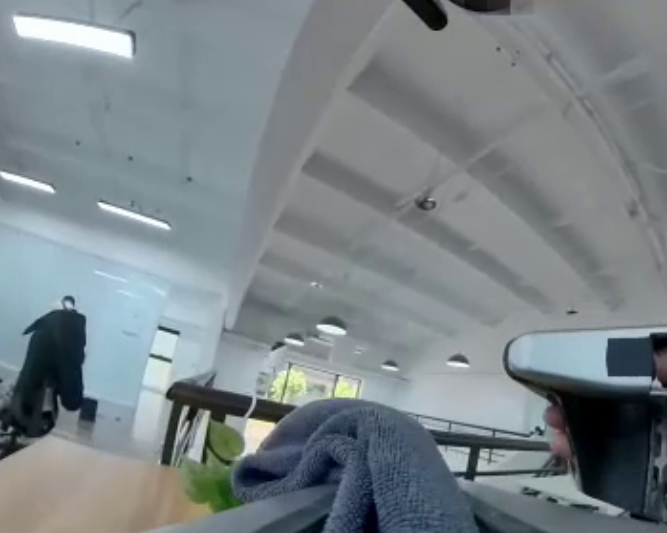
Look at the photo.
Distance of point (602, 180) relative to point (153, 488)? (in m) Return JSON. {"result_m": 3.70}
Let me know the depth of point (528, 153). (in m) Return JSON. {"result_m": 2.33}
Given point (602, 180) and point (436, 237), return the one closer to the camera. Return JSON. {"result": "point (602, 180)"}
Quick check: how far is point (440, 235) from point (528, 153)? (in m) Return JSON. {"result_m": 1.73}
